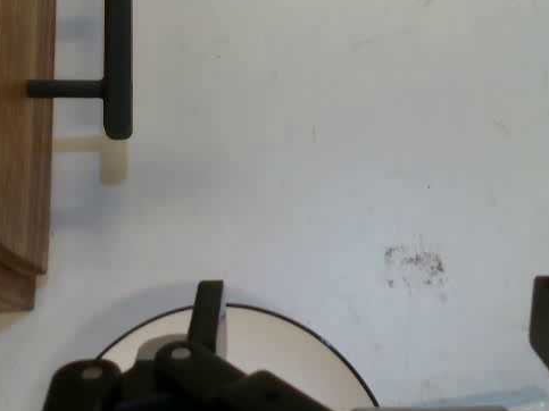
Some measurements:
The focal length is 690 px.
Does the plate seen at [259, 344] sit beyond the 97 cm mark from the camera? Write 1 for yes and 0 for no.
0
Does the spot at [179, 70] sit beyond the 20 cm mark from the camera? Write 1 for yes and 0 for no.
1
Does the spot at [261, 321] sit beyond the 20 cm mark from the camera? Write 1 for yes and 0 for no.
1
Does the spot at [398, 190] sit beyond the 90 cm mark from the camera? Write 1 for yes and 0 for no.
0
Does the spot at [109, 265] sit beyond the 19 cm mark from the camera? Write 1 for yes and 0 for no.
1
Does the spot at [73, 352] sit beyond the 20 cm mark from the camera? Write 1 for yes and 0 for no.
1
